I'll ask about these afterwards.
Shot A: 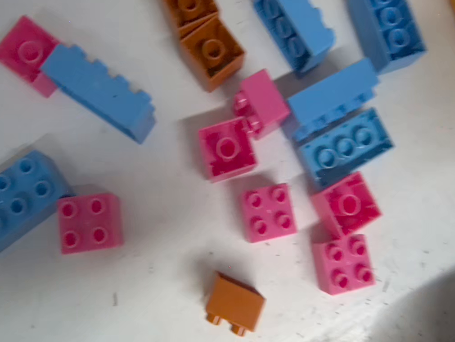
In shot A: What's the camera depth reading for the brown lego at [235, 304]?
It's roughly 6.8 in from the lens.

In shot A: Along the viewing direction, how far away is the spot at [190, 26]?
It's about 8.2 in away.

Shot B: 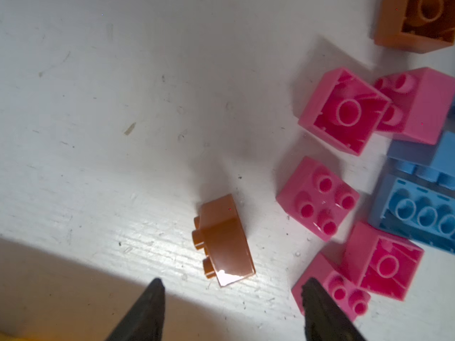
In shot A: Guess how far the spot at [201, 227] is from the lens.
About 8.2 in from the camera.

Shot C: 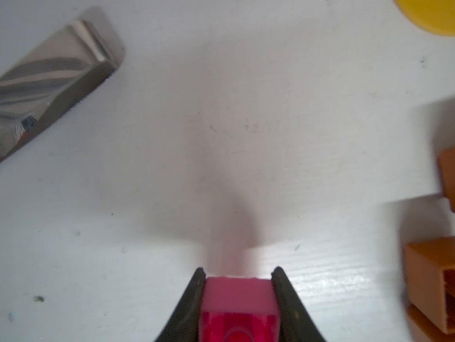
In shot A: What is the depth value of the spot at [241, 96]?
Depth: 7.8 in.

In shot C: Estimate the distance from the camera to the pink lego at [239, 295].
Approximately 3.1 in.

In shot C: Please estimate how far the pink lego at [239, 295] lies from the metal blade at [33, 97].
That's roughly 5.0 in.

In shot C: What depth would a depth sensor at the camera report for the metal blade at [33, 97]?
Roughly 3.8 in from the viewpoint.

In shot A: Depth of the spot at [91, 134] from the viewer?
Its depth is about 8.4 in.

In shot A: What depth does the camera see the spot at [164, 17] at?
Maybe 9.2 in.

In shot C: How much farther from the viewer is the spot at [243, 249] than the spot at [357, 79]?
Roughly 0.8 in farther from the camera.

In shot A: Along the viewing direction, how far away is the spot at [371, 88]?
It's 8.1 in away.

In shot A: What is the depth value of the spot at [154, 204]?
About 8.2 in from the camera.

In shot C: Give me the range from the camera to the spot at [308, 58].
About 3.6 in.

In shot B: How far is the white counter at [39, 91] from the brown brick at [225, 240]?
roughly 4.8 in

